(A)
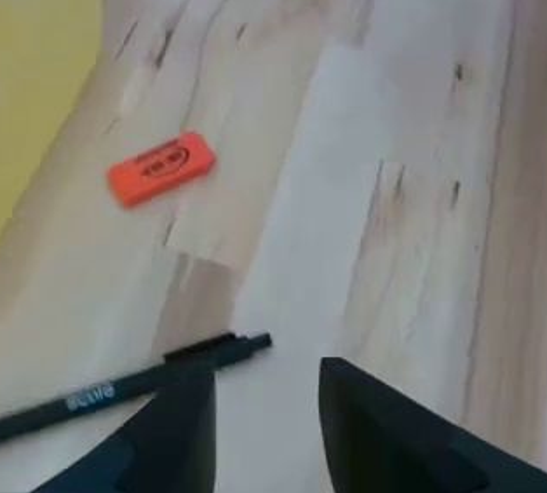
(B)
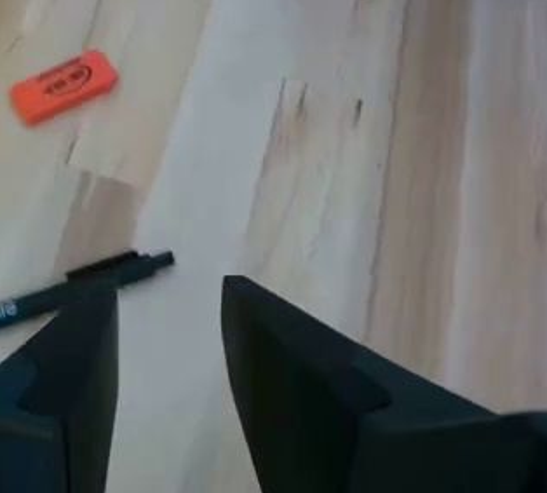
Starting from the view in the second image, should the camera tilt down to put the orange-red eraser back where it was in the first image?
no
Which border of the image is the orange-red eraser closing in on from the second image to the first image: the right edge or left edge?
right edge
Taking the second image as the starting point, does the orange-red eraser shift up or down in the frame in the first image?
down
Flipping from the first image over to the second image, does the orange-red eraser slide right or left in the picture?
left
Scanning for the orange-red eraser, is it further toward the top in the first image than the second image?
no
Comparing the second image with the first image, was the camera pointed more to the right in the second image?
yes
